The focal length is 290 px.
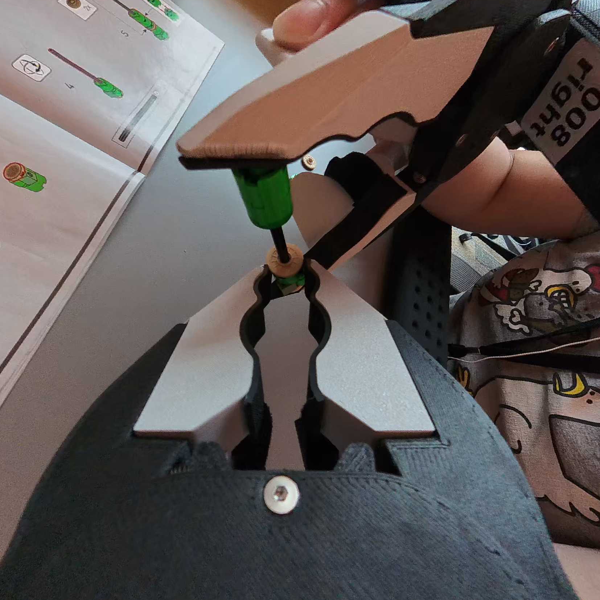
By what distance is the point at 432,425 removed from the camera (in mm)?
66

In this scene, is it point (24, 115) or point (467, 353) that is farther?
point (467, 353)

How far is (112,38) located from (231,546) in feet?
1.13

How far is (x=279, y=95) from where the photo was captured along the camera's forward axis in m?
0.07

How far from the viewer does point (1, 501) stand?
142 millimetres

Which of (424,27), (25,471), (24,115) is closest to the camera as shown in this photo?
(424,27)

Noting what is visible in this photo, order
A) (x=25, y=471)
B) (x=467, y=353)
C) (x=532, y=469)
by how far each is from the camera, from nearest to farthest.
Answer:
1. (x=25, y=471)
2. (x=532, y=469)
3. (x=467, y=353)

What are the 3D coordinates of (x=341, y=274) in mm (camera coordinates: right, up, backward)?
(43, 28, -305)

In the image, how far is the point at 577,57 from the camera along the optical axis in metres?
0.12

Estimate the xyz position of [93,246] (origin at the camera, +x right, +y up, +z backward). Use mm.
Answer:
(-136, 35, -185)

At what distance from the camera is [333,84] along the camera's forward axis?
70mm

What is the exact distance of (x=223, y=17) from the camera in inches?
11.89

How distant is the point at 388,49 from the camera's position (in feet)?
0.23

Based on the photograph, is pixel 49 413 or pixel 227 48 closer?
pixel 49 413

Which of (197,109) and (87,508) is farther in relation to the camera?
(197,109)

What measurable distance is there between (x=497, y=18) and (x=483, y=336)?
1.110 ft

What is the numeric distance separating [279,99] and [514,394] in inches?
14.09

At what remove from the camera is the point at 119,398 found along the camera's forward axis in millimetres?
70

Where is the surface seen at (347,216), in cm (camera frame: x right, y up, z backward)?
(2.5, 4.5, -15.6)

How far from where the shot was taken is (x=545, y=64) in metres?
0.12

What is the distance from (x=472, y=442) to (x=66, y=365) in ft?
0.66

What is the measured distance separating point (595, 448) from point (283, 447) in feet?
0.83

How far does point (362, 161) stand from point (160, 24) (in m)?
0.26
